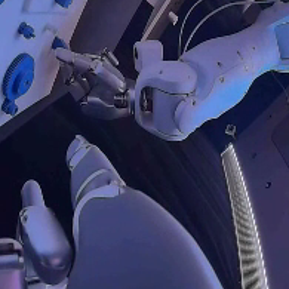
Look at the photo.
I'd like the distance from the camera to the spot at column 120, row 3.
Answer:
0.529 m
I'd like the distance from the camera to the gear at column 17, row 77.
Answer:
0.246 m
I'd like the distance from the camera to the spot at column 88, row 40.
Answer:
0.479 m
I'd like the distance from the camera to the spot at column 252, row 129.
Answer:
2.751 m
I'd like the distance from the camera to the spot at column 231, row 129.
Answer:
2.944 m
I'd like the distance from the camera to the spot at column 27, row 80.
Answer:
0.269 m
